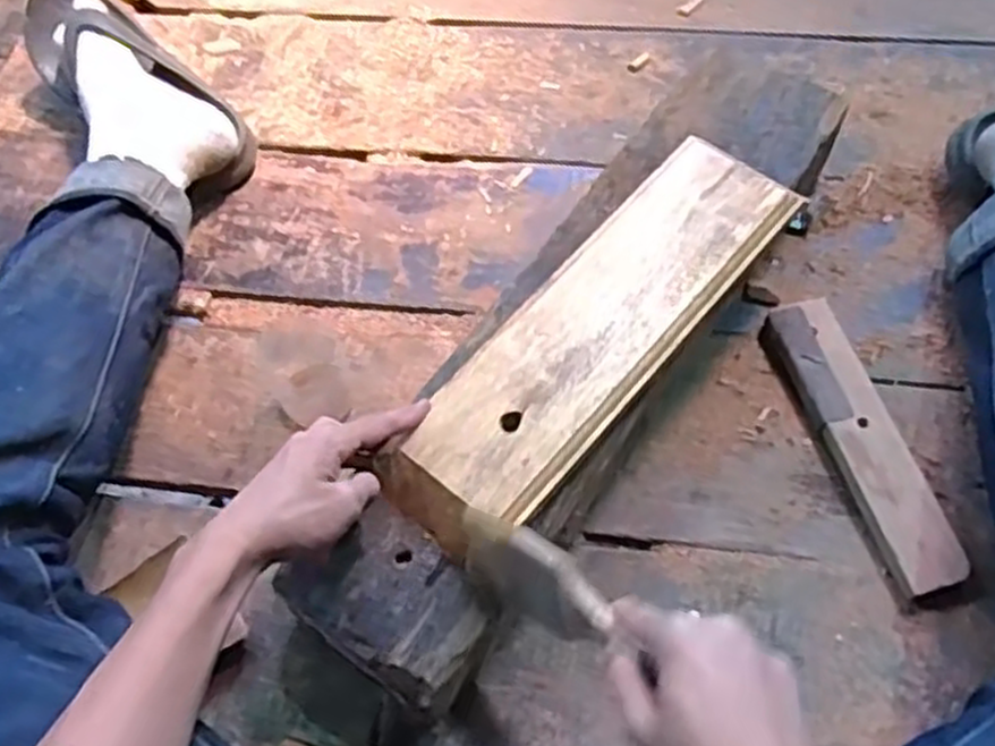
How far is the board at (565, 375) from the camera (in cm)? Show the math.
Opposite edges: (754, 172), (417, 523)
Actual size ~ 34.7 cm
Size in pixels = sqrt((754 - 417)**2 + (523 - 172)**2) = 487 px
Focal length ~ 900 px
Distance = focal length * actual size / size in pixels = 900 * 34.7 / 487 = 64.1 cm
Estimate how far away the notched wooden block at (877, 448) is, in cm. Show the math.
Opposite edges: (784, 305), (942, 589)
Actual size ~ 25.3 cm
Size in pixels = sqrt((942 - 784)**2 + (589 - 305)**2) = 325 px
Distance = focal length * actual size / size in pixels = 900 * 25.3 / 325 = 70.1 cm
